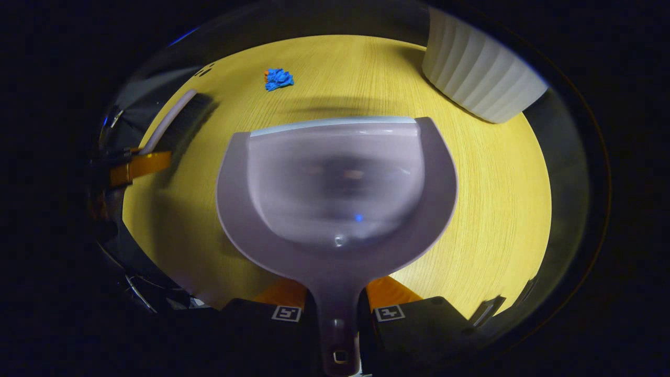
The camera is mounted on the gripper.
**Give me the range from the camera to the surface at [286, 220].**
15.7 centimeters.

**I'm trying to figure out if the surface at [291, 120] or the lilac dustpan located at [335, 184] is closer to the camera. Which?**
The lilac dustpan located at [335, 184].

**Need depth of the surface at [259, 222] from the camera.**
15.2 centimeters.

**Find the distance between the surface at [367, 181] and the camera.**
15.9 centimeters.

